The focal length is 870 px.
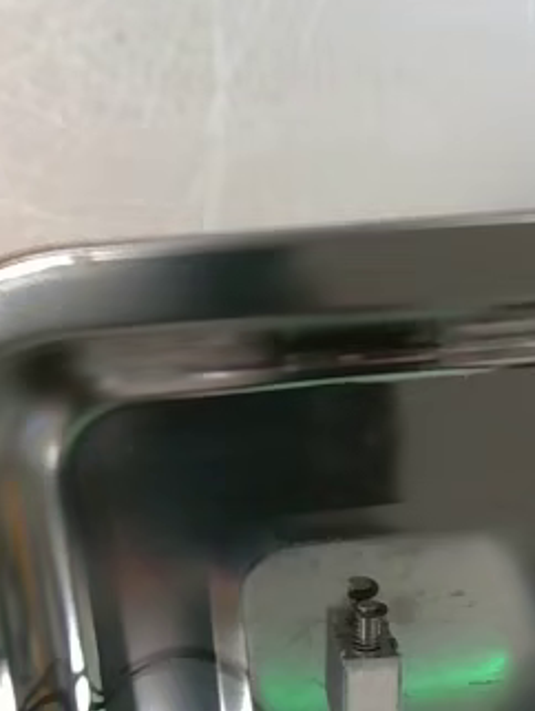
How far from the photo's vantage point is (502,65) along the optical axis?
0.14 meters

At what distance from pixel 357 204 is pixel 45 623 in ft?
0.30

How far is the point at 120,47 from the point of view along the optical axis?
141 millimetres

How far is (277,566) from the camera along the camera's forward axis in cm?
15.8

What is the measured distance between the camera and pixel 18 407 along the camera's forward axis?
139mm

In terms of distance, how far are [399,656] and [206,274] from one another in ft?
0.27

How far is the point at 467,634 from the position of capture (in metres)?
0.16

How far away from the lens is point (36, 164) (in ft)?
0.47

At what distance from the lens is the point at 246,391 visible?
15.1 centimetres

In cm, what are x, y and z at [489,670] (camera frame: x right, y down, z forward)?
(4.3, 6.2, 16.6)

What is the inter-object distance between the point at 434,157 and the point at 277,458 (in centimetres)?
5.8

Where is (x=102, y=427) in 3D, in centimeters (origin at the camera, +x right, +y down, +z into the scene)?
(-2.8, 1.3, 15.0)

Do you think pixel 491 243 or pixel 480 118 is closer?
pixel 491 243

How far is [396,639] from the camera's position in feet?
0.54

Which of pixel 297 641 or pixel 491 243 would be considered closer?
pixel 491 243

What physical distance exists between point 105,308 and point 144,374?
32mm
